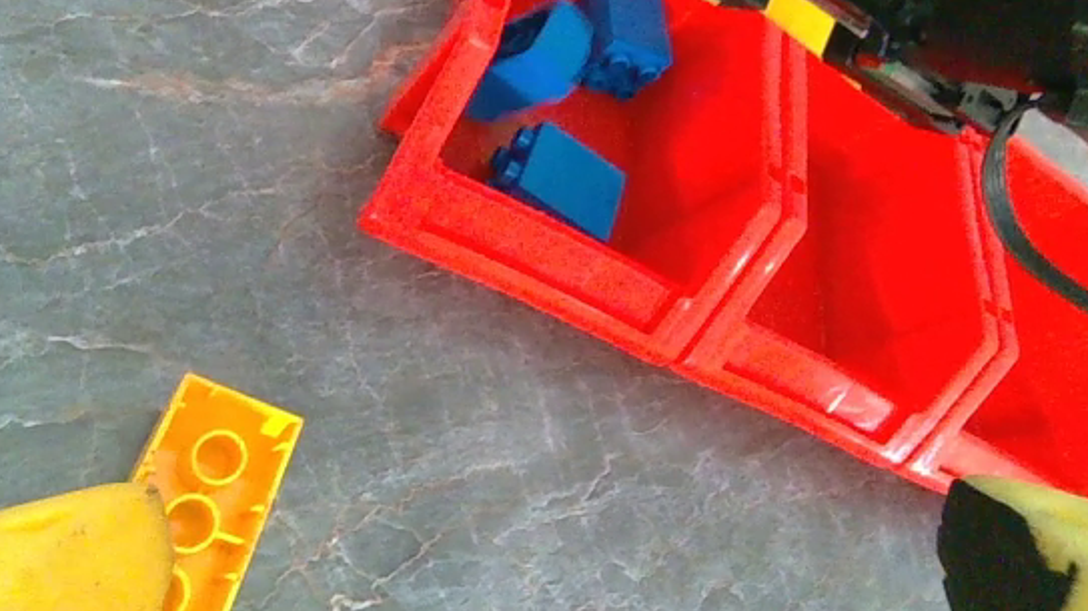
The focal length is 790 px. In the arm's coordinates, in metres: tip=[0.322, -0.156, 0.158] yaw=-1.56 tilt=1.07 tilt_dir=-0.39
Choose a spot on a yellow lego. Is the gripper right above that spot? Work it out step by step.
Yellow lego: pixel (209, 517)
Where the gripper would land: (249, 581)
Gap right in the image ~ -0.011 m
Gap up in the image ~ 0.014 m
Image right, in the arm's axes = (cos(yaw), sin(yaw)) = (cos(-1.56), sin(-1.56)) = (0.011, -1.000)
Image up, in the arm's axes = (-sin(yaw), cos(yaw)) = (1.000, 0.011)
Move = gap right * image right + gap up * image up = -0.011 * (0.011, -1.000) + 0.014 * (1.000, 0.011) = (0.014, 0.011) m
New position = tip + move = (0.322, -0.156) + (0.014, 0.011) = (0.336, -0.145) m
Distance to move = sqrt(0.014**2 + 0.011**2) = 0.018 m
Lined up (within 0.02 m)? 0.018 < 0.02, so yes
